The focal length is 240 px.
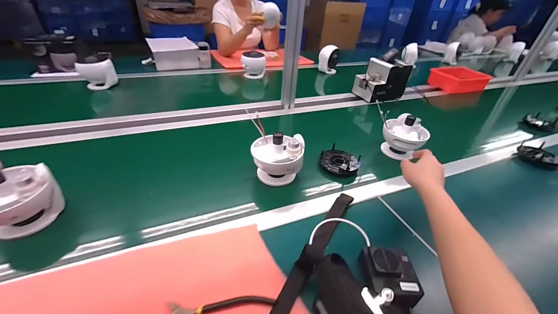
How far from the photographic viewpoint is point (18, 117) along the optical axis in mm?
1052

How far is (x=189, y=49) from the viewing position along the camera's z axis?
3.907 ft

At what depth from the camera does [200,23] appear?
2.475m

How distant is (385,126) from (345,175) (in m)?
0.205

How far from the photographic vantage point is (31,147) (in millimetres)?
634

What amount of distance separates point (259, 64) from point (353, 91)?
457 mm

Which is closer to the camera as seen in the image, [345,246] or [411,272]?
[411,272]

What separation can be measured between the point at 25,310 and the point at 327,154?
0.602 meters

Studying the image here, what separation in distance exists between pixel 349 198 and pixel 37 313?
0.521 metres

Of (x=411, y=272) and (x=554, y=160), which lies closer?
(x=411, y=272)

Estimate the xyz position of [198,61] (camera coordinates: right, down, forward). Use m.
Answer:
(-0.409, -0.482, 1.221)

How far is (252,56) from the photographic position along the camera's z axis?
1130 millimetres

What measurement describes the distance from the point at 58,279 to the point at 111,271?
0.062 m

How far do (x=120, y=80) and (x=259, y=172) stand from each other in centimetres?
81.1

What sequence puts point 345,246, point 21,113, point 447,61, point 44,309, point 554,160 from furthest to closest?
1. point 447,61
2. point 21,113
3. point 554,160
4. point 345,246
5. point 44,309

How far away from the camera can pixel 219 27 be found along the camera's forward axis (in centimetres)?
141.8

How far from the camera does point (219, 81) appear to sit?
5.222 ft

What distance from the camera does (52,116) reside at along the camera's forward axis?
1.148m

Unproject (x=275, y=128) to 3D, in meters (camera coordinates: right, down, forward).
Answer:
(-0.013, -0.119, 0.991)

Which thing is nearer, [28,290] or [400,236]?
[28,290]

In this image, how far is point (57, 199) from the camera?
45.1 centimetres

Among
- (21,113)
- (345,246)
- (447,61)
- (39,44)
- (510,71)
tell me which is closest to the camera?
(345,246)

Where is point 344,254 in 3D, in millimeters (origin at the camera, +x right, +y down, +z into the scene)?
(115, 172, 423)
